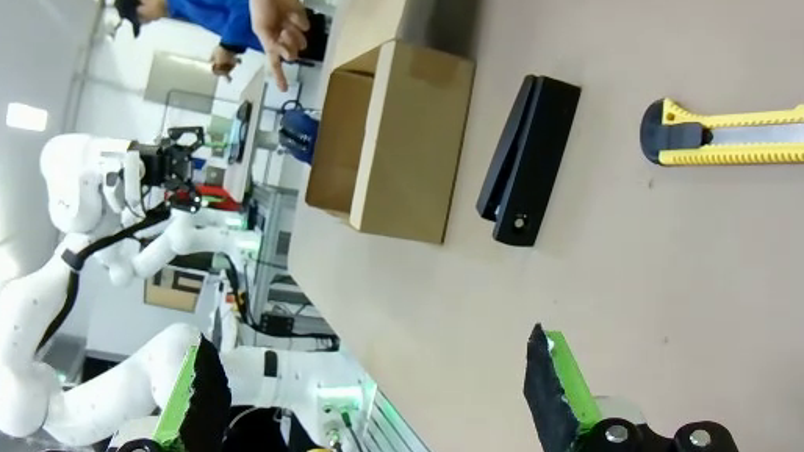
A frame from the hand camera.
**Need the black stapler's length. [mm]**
121

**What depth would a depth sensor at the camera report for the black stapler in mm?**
390

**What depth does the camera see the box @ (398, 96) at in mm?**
516

